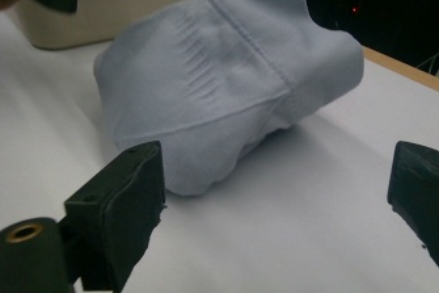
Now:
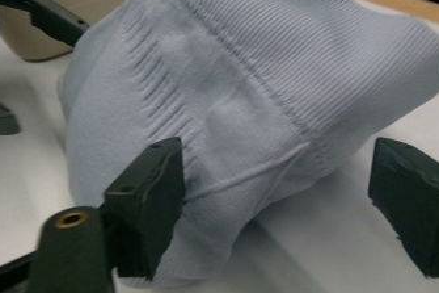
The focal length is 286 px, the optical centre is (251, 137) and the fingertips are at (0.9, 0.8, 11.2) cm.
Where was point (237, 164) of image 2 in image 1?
[247, 98]
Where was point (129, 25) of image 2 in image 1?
[175, 20]
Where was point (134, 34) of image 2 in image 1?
[180, 25]
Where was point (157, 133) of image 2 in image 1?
[194, 84]
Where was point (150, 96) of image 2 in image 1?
[190, 62]
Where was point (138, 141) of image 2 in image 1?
[181, 88]
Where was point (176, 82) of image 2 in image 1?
[208, 55]
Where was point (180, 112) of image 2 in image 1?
[209, 73]
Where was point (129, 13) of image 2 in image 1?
[172, 14]
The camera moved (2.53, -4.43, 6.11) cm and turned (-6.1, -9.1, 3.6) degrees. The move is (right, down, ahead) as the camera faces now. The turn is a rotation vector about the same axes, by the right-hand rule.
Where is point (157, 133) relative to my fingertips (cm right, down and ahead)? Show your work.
In image 1: (194, 84)
Lens distortion: small
With the camera's turn undone = (194, 84) rotated by (6.1, 9.1, -3.6) degrees = (235, 55)
Disparity in x = 235 - 157 = 78 px
Pixels from centre = 235 - 251 = -16 px
Depth = (focal length × move right - pixels from centre × move ahead) / disparity = (286 × 2.53 - (-16) × 6.11) / 78 = (723.58 - (-97.76)) / 78 = 821.34 / 78 = 10.5 cm
Right of the camera = (x - centre x) × depth / focal length = (157 - 251) × 10.5 / 286 = -3.5 cm
Down from the camera = (y - centre y) × depth / focal length = (133 - 137) × 10.5 / 286 = -0.1 cm
Offset = (right, down, depth) - fingertips = (-3.5, -0.1, 10.5) - (0.9, 0.8, 11.2) = (-4.4, -0.9, -0.7) cm
Between the fingers? maybe
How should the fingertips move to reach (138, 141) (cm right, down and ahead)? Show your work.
In image 1: (181, 88)
Lens distortion: small
With the camera's turn undone = (181, 88) rotated by (6.1, 9.1, -3.6) degrees = (223, 61)
Disparity in x = 223 - 138 = 85 px
Pixels from centre = 223 - 251 = -28 px
Depth = (focal length × move right - pixels from centre × move ahead) / disparity = (286 × 2.53 - (-28) × 6.11) / 85 = (723.58 - (-171.08)) / 85 = 894.66 / 85 = 10.5 cm
Right of the camera = (x - centre x) × depth / focal length = (138 - 251) × 10.5 / 286 = -4.1 cm
Down from the camera = (y - centre y) × depth / focal length = (141 - 137) × 10.5 / 286 = 0.1 cm
Offset = (right, down, depth) - fingertips = (-4.1, 0.1, 10.5) - (0.9, 0.8, 11.2) = (-5.0, -0.7, -0.7) cm
Between the fingers? no
